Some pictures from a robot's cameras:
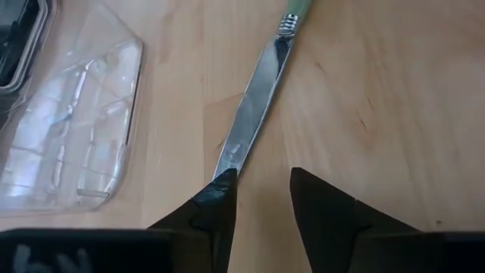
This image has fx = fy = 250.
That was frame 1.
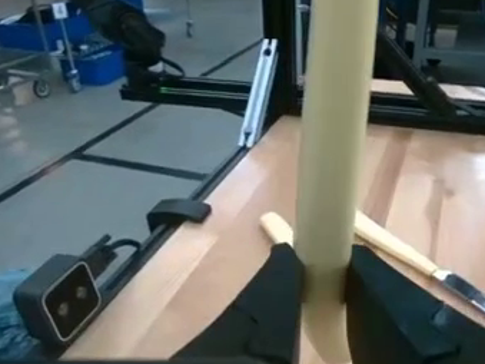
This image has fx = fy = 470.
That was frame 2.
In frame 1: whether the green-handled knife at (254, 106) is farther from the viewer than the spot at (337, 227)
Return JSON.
{"answer": true}
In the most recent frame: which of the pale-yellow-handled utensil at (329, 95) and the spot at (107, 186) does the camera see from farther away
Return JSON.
{"answer": "spot at (107, 186)"}
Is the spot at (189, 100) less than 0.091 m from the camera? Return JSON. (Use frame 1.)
{"answer": false}
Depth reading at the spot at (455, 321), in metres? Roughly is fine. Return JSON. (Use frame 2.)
{"answer_m": 0.07}
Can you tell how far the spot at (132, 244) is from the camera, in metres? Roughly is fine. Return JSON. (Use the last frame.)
{"answer_m": 0.41}
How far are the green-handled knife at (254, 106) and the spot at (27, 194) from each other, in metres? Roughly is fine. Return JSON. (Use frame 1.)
{"answer_m": 0.21}
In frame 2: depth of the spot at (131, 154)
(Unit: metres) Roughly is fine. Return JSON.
{"answer_m": 2.52}
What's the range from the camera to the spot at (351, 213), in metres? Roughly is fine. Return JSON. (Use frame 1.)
{"answer_m": 0.07}
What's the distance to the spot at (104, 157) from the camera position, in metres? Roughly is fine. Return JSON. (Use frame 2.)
{"answer_m": 2.52}
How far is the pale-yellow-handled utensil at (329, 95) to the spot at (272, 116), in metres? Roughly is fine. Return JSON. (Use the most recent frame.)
{"answer_m": 0.56}
